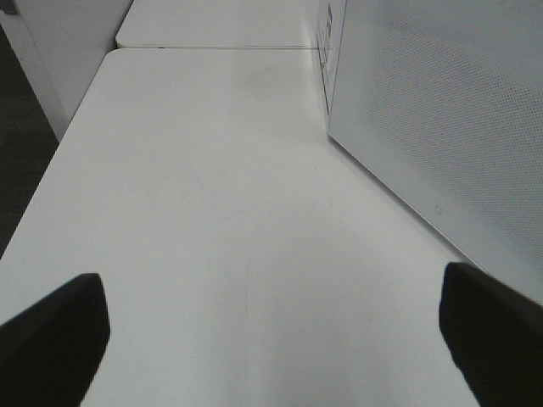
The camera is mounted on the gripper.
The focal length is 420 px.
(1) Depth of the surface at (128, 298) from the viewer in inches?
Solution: 16 inches
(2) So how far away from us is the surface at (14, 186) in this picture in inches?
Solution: 59 inches
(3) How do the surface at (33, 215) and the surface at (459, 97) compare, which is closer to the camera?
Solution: the surface at (459, 97)
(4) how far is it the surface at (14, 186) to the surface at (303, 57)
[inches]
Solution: 50 inches
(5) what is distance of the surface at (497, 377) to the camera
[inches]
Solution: 4 inches
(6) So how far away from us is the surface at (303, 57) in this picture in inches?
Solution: 27 inches
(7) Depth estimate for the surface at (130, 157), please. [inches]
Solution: 21 inches
